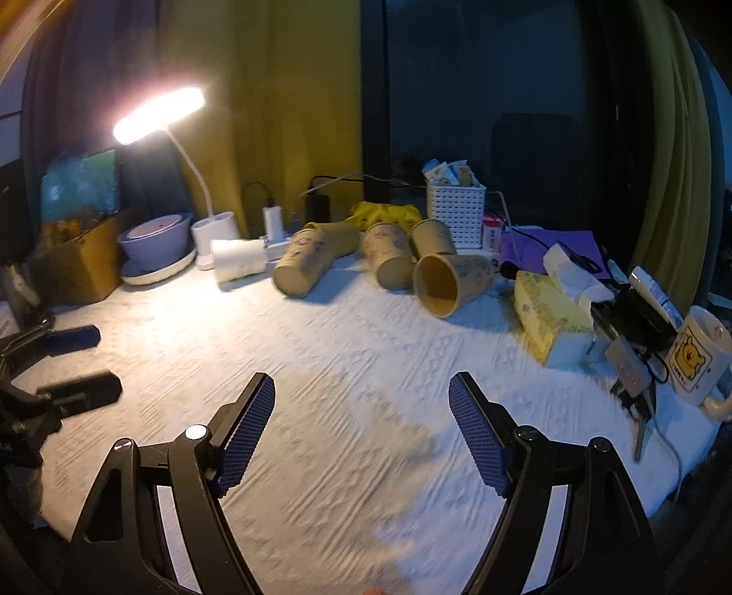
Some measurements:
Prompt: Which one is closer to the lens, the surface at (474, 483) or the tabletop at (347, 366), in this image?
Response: The surface at (474, 483).

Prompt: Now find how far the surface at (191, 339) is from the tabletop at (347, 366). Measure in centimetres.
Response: Roughly 19.6 cm.

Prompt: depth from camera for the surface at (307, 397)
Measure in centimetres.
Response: Roughly 22.9 cm.

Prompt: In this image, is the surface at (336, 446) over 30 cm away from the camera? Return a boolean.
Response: False

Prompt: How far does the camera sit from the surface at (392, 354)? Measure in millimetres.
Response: Roughly 272 mm.

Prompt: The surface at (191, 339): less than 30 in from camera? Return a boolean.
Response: True

